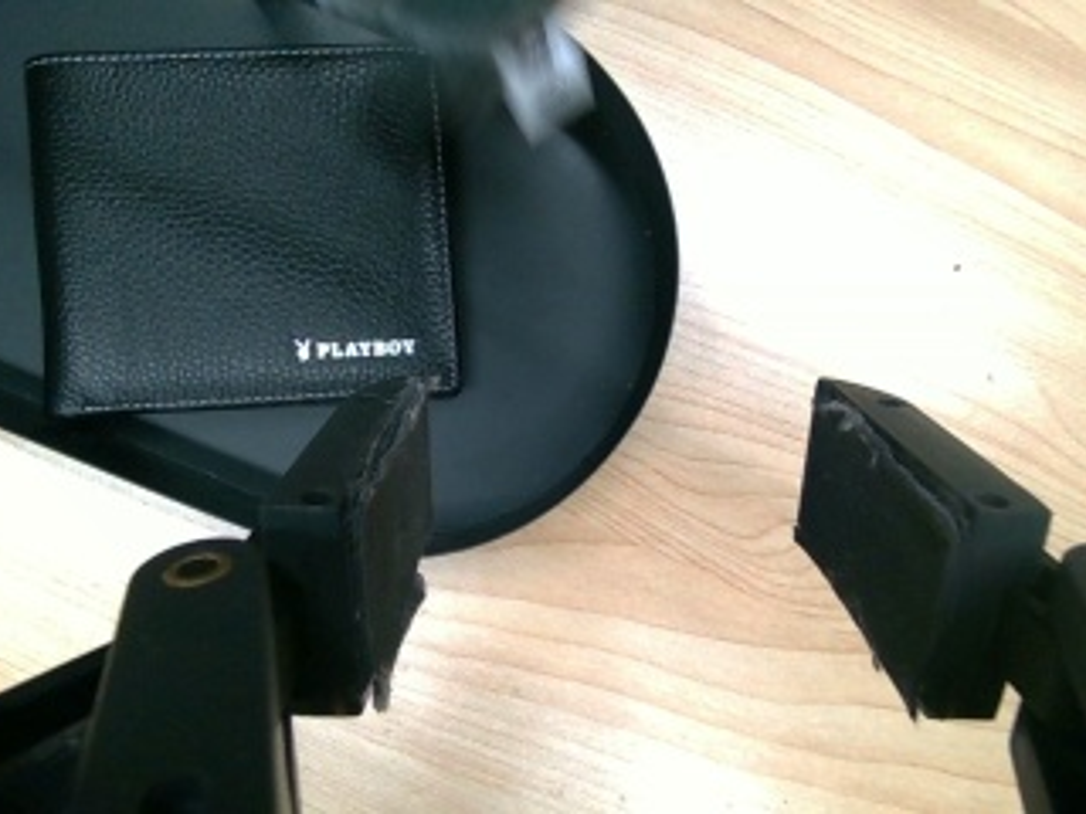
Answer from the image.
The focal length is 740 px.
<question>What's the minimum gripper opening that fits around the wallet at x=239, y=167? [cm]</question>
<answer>I'd put it at 11.0 centimeters.</answer>
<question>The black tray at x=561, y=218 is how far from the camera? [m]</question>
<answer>It's roughly 0.219 meters from the lens.</answer>
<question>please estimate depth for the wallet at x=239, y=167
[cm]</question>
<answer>Approximately 19.6 centimeters.</answer>
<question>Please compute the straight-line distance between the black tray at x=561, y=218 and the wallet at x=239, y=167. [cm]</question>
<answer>Straight line: 9.0 centimeters.</answer>
